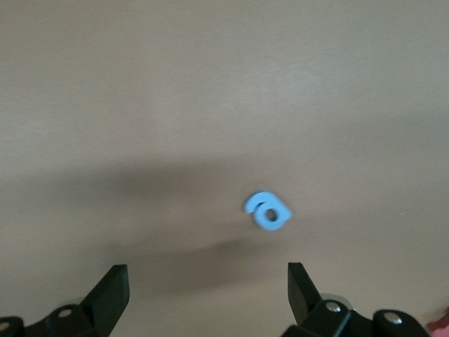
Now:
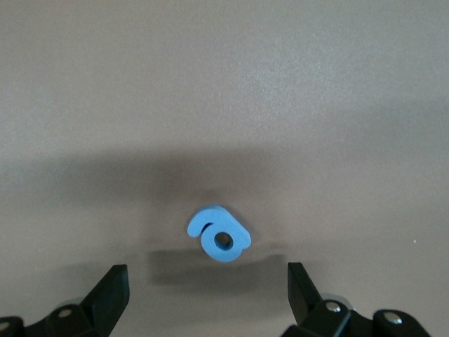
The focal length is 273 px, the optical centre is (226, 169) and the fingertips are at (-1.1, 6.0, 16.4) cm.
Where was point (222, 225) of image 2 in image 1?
[270, 204]
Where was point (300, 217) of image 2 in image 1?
[324, 197]
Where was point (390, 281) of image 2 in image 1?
[386, 242]
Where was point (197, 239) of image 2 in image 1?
[252, 214]
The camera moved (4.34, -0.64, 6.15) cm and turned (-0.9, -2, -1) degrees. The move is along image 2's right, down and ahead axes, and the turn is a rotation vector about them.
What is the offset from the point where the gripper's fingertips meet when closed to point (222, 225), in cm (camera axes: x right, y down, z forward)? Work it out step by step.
In image 1: (270, 204)
Lens distortion: small
Without the rotation = (270, 204) rotated by (0.9, 2, 1) degrees = (279, 201)
Disparity in x = 279 − 222 = 57 px
Pixels from centre = 279 − 226 = 53 px
Depth = (focal length × move right − pixels from centre × move ahead) / disparity = (273 × 4.34 − 53 × 6.15) / 57 = (1184.82 − 325.95) / 57 = 858.87 / 57 = 15.1 cm
Right of the camera = (x − centre x) × depth / focal length = (222 − 226) × 15.1 / 273 = -0.2 cm
Down from the camera = (y − centre y) × depth / focal length = (225 − 169) × 15.1 / 273 = 3.1 cm
From the fingertips = (right, down, depth) − fingertips = (-0.2, 3.1, 15.1) − (-1.1, 6.0, 16.4) = (0.9, -2.9, -1.3) cm
Between the fingers? no
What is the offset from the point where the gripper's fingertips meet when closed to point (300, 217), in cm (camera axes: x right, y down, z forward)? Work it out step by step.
In image 1: (324, 197)
Lens distortion: small
Without the rotation = (324, 197) rotated by (0.9, 2, 1) degrees = (334, 195)
Disparity in x = 334 − 300 = 34 px
Pixels from centre = 334 − 226 = 108 px
Depth = (focal length × move right − pixels from centre × move ahead) / disparity = (273 × 4.34 − 108 × 6.15) / 34 = (1184.82 − 664.2) / 34 = 520.62 / 34 = 15.3 cm
Right of the camera = (x − centre x) × depth / focal length = (300 − 226) × 15.3 / 273 = 4.1 cm
Down from the camera = (y − centre y) × depth / focal length = (217 − 169) × 15.3 / 273 = 2.7 cm
From the fingertips = (right, down, depth) − fingertips = (4.1, 2.7, 15.3) − (-1.1, 6.0, 16.4) = (5.2, -3.3, -1.1) cm
Between the fingers? no
